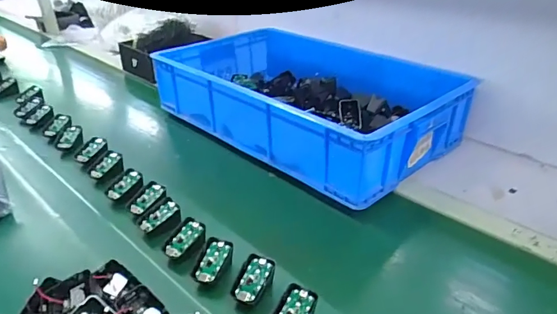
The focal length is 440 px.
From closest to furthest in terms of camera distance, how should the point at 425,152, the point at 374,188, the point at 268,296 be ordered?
the point at 268,296
the point at 374,188
the point at 425,152

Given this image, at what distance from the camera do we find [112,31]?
62.14 inches

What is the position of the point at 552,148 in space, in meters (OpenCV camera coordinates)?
(0.521, -0.017, 0.836)

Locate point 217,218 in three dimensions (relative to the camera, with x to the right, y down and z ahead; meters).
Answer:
(-0.133, 0.133, 0.962)

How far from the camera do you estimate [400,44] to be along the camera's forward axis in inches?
47.76

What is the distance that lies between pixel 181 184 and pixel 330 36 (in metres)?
0.661

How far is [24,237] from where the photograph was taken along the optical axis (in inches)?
29.74

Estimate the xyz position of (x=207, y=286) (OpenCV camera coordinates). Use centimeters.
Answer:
(-10.0, 18.1, 61.7)

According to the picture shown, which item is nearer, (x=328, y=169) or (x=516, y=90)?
(x=328, y=169)

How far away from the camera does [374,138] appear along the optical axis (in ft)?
2.264

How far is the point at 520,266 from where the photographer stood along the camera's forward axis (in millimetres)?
665

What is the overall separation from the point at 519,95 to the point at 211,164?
678 millimetres

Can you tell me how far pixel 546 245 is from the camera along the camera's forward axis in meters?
0.668

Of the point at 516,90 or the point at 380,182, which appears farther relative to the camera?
the point at 516,90

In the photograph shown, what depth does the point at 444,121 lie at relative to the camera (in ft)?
2.852

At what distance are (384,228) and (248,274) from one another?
0.293 m

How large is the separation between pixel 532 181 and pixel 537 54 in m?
0.254

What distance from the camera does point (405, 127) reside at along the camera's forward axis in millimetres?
747

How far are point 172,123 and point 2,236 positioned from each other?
0.445m

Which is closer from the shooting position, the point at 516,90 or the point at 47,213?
the point at 47,213

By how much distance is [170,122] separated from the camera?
1.082m

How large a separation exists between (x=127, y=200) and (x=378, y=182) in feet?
1.457

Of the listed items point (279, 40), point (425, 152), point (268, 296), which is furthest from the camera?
point (279, 40)
